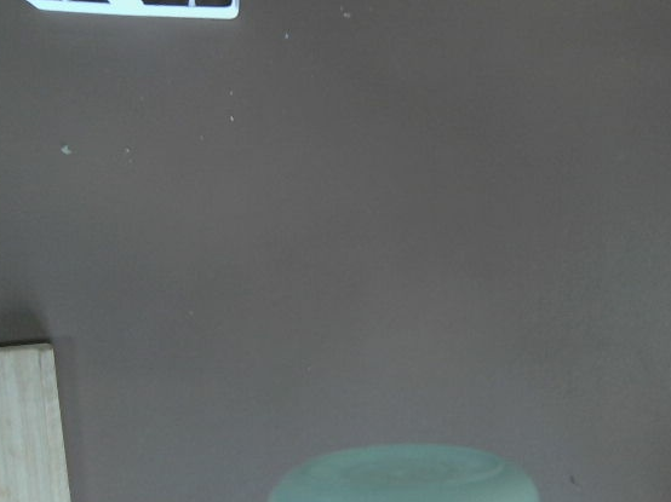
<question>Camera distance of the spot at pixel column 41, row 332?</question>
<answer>Roughly 369 mm from the viewpoint.</answer>
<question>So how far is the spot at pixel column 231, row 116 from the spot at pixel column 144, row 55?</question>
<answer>About 68 mm.</answer>
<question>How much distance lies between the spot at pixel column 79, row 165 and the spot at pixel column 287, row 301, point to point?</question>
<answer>Roughly 161 mm.</answer>
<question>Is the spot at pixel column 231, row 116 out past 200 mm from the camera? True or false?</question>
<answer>True</answer>
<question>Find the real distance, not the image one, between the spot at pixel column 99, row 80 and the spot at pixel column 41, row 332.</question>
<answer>The distance is about 167 mm.</answer>
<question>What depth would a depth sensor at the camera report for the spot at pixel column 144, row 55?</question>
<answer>Depth: 362 mm.</answer>
